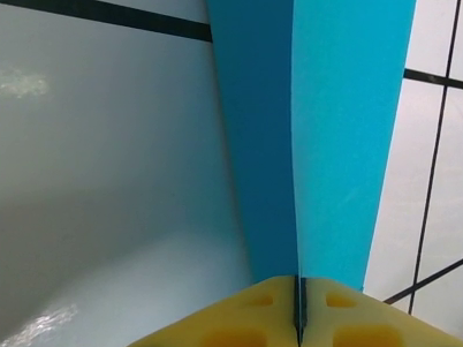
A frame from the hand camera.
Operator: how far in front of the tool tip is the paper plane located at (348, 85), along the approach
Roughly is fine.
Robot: Approximately 6 centimeters
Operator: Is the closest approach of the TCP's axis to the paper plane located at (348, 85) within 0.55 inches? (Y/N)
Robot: N
